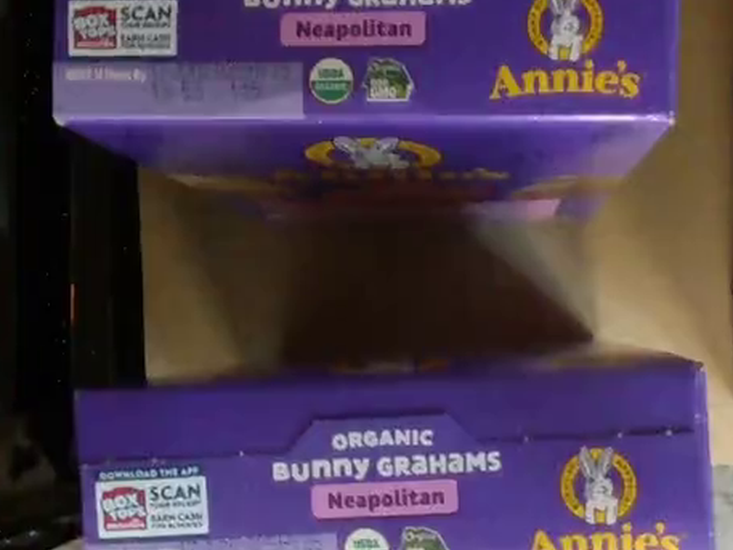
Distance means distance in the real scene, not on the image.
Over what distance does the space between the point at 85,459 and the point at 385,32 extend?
113 millimetres

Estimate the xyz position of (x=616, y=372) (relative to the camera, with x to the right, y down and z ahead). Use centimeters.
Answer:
(5.3, 2.1, 20.2)

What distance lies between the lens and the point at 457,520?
0.203 metres

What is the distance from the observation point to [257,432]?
20.9 centimetres

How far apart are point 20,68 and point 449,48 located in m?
0.230

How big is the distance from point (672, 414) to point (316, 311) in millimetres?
234

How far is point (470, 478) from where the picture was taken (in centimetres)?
20.2

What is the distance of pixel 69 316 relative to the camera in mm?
370

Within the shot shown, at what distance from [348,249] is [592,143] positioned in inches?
7.85

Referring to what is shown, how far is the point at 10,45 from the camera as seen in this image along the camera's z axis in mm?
380

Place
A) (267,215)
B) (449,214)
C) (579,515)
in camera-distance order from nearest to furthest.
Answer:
(579,515)
(449,214)
(267,215)

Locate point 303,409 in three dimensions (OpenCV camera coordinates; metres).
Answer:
(-0.014, 0.029, 0.208)

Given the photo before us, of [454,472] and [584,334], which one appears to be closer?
[454,472]

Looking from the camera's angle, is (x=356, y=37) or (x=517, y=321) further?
(x=517, y=321)

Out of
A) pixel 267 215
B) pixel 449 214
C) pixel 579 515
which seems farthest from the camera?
pixel 267 215

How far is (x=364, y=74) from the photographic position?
8.30 inches

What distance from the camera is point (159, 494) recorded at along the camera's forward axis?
0.211m

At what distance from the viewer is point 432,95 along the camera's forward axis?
0.685 feet

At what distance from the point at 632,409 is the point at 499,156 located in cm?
7.4

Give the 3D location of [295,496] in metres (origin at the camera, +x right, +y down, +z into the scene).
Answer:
(-0.015, 0.048, 0.207)

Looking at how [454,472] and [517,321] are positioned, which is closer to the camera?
[454,472]

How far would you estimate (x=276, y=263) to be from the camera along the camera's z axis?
41.9cm

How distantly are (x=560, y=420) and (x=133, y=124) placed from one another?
0.376 ft
